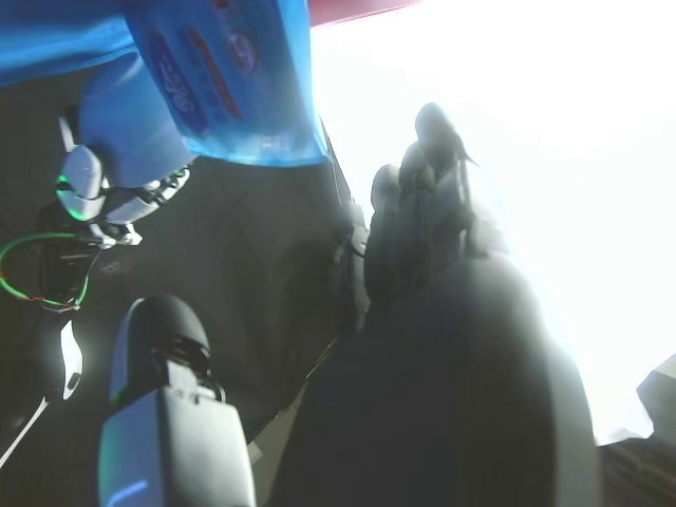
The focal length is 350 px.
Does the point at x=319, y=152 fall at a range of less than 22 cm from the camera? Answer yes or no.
yes
